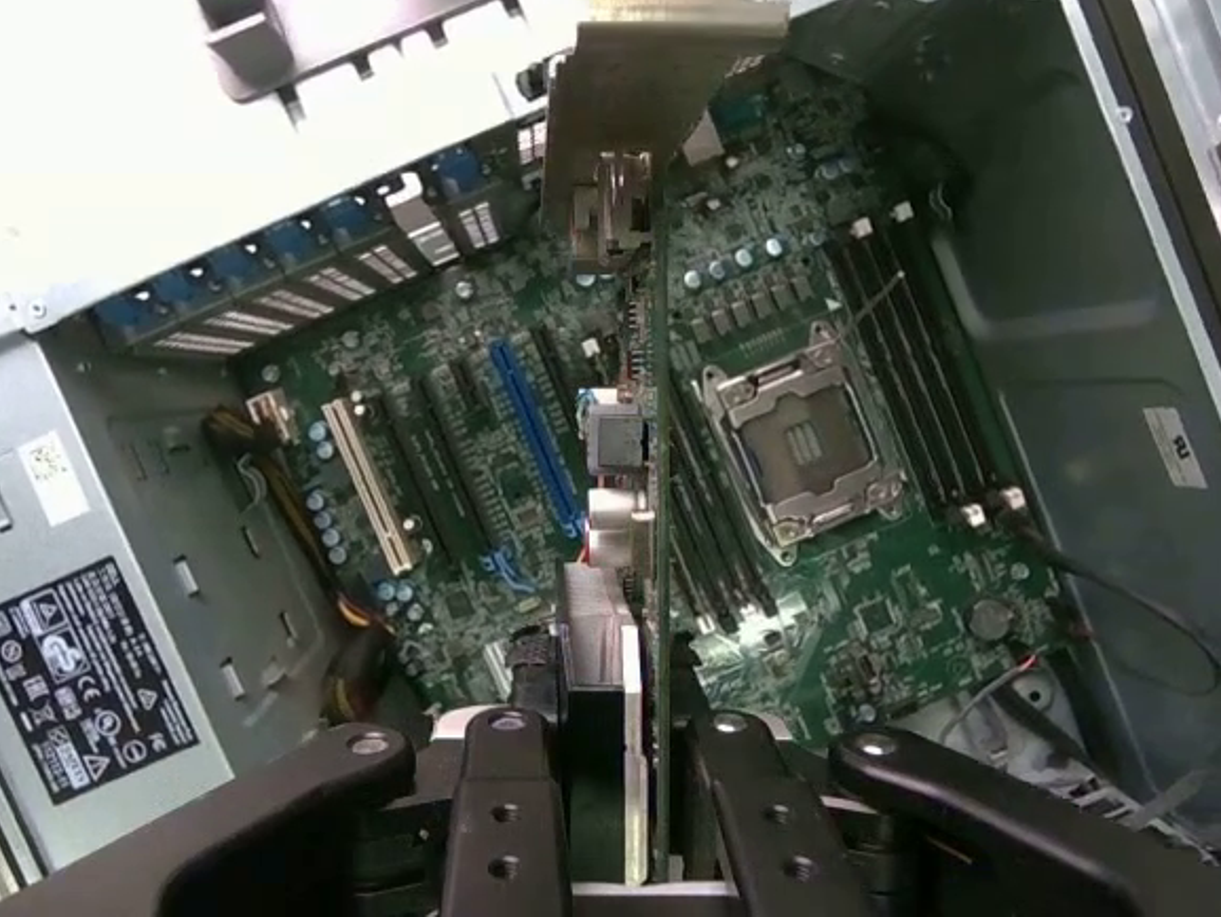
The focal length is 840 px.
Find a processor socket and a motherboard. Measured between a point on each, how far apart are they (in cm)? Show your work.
Processor socket: pixel (812, 468), depth ≈ 39.6 cm
Motherboard: pixel (843, 588), depth ≈ 40.0 cm
Offset across the image ≈ 6.1 cm
Depth offset = 40.0 − 39.6 = 0.4 cm
Total distance = √(offset across the image² + depth offset²) = √(6.1² + 0.4²) = 6.1 cm
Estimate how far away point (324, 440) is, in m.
0.39
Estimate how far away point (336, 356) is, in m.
0.40
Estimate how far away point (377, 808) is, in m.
0.10
